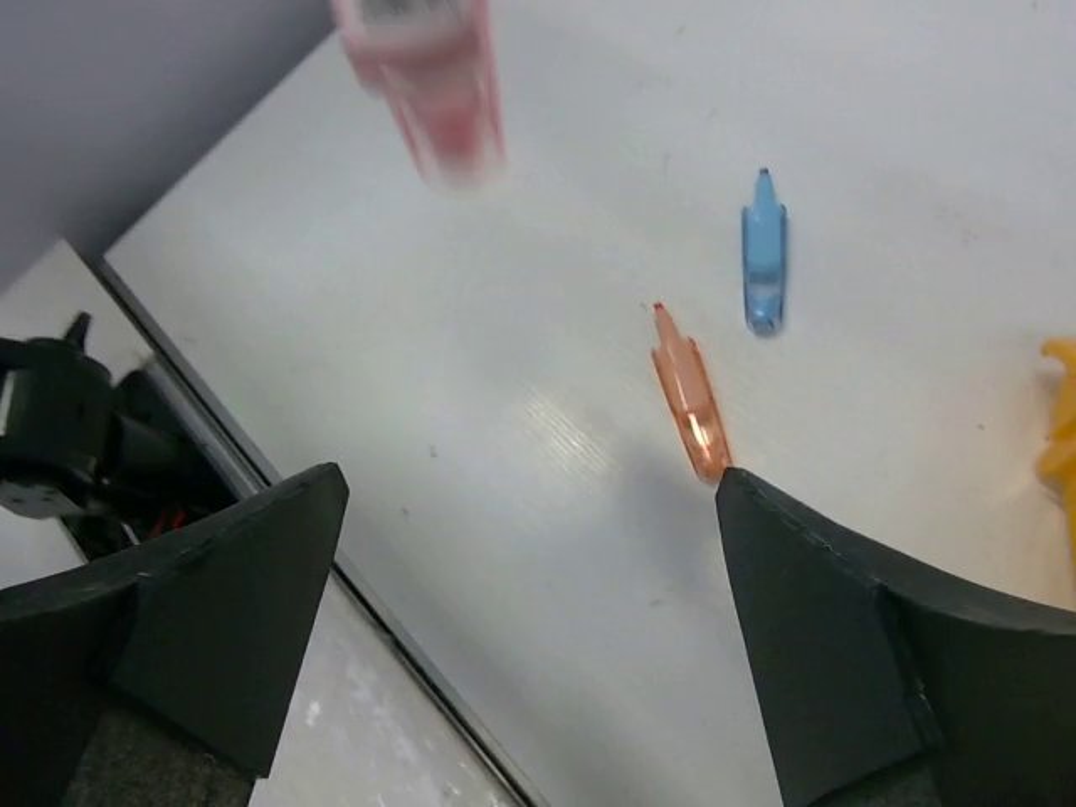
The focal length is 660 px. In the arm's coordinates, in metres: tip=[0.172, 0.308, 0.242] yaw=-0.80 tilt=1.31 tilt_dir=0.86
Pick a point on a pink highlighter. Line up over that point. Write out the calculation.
Pink highlighter: at (416, 51)
Spot straight below the gripper: (673, 607)
Offset right in the picture ≈ 0.014 m (measured in the arm's xy plane; from this camera angle, the point appears left of the landing spot)
Offset up in the picture ≈ 0.034 m
Picture right, in the arm's axes = (cos(yaw), sin(yaw)) = (cos(-0.80), sin(-0.80)) = (0.697, -0.717)
Picture up, in the arm's axes = (-sin(yaw), cos(yaw)) = (0.717, 0.697)
Move = offset right × picture right + offset up × picture up = 0.014 × (0.697, -0.717) + 0.034 × (0.717, 0.697) = (0.034, 0.014) m
Goal = tip + move = (0.172, 0.308) + (0.034, 0.014) = (0.206, 0.322) m
Distance to move = √(0.034² + 0.014²) = 0.037 m
Lined up before the move (within 0.02 m)? 0.037 ≥ 0.02, so no
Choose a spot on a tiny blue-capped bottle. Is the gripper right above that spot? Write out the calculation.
Tiny blue-capped bottle: at (764, 226)
Spot straight below the gripper: (673, 607)
Offset right in the picture ≈ 0.073 m
Offset up in the picture ≈ 0.217 m
Picture right, in the arm's axes = (cos(yaw), sin(yaw)) = (cos(-0.80), sin(-0.80)) = (0.697, -0.717)
Picture up, in the arm's axes = (-sin(yaw), cos(yaw)) = (0.717, 0.697)
Move = offset right × picture right + offset up × picture up = 0.073 × (0.697, -0.717) + 0.217 × (0.717, 0.697) = (0.206, 0.099) m
Goal = tip + move = (0.172, 0.308) + (0.206, 0.099) = (0.378, 0.407) m
Distance to move = √(0.206² + 0.099²) = 0.229 m
Lined up (within 0.02 m)? 0.229 ≥ 0.02, so no
